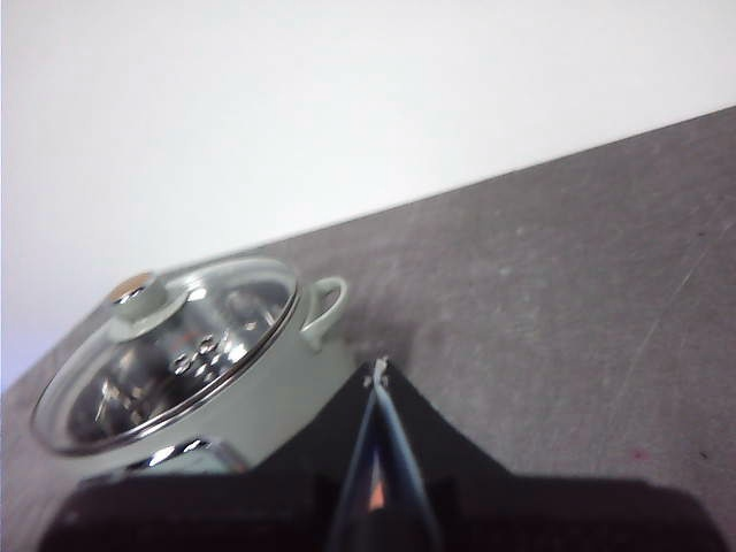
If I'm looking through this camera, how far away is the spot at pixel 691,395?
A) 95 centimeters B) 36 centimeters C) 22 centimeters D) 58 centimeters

B) 36 centimeters

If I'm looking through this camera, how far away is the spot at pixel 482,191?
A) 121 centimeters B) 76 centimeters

B) 76 centimeters

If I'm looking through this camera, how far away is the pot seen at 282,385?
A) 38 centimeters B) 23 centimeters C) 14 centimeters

A) 38 centimeters

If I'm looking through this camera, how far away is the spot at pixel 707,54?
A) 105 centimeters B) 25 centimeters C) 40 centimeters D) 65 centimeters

D) 65 centimeters

